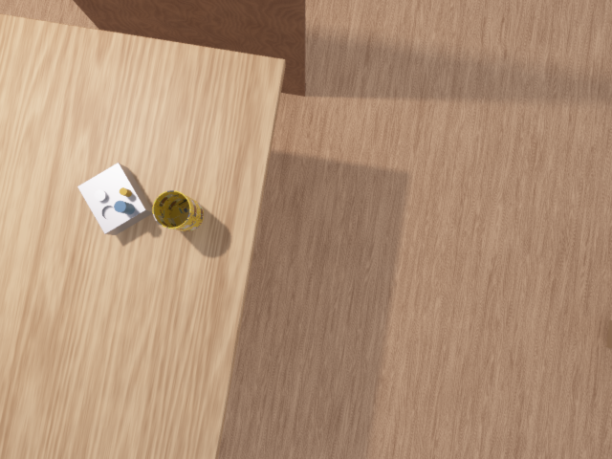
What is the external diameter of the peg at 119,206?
2.2 cm.
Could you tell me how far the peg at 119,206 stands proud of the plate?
4.2 cm.
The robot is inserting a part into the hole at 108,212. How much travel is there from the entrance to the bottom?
0.8 cm.
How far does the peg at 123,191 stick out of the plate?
2.3 cm.
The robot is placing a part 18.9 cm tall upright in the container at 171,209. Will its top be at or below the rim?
No.
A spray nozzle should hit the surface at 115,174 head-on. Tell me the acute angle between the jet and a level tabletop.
90 degrees.
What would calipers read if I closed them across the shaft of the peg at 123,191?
1.5 cm.
